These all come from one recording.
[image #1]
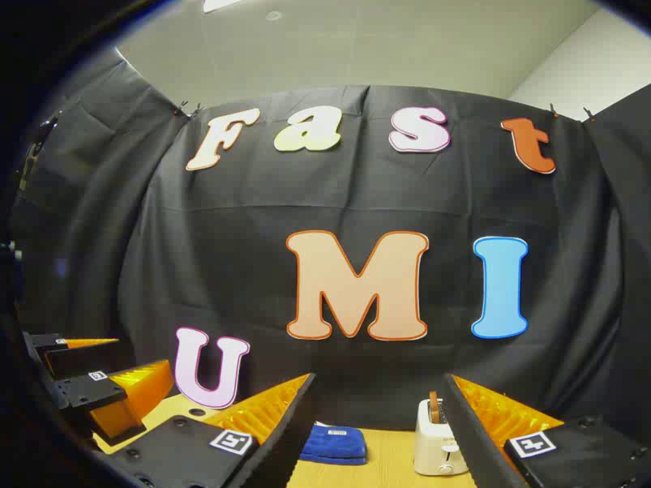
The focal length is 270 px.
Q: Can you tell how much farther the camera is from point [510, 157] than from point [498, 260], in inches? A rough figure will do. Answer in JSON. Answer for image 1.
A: {"answer_in": 6}
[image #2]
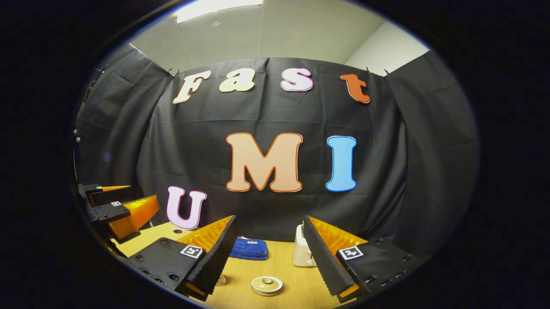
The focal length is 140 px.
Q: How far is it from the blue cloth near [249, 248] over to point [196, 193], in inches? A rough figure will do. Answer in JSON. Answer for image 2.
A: {"answer_in": 18}
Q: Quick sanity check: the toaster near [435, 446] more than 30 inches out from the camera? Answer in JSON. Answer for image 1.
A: {"answer": false}
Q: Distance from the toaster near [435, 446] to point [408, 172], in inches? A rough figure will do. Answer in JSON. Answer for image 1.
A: {"answer_in": 33}
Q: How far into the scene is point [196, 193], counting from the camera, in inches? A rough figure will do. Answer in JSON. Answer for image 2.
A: {"answer_in": 27}
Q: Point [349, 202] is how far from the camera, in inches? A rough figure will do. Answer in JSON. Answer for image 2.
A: {"answer_in": 24}
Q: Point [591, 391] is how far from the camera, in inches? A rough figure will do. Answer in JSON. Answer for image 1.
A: {"answer_in": 13}
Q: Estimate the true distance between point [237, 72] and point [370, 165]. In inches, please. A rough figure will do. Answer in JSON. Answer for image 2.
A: {"answer_in": 45}
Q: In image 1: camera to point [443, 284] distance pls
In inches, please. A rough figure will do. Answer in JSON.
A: {"answer_in": 25}
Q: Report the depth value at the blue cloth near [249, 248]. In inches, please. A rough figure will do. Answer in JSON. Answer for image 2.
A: {"answer_in": 20}
